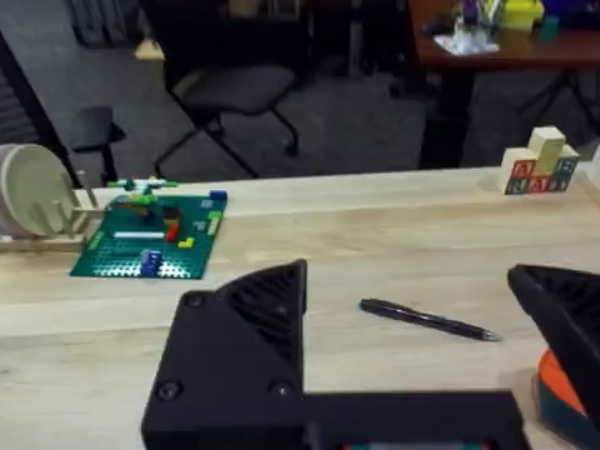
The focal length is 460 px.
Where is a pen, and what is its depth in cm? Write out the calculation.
Location: (429, 320)
Edges: (360, 302), (497, 336)
Size in pixels = √((497 − 360)² + (336 − 302)²) = 141 px
True size ≈ 14.1 cm
Depth = focal length × true size / size in pixels = 460 × 14.1 / 141 = 46.0 cm
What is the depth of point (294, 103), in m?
2.938
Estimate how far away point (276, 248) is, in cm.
57.4
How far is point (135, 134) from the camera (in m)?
2.572
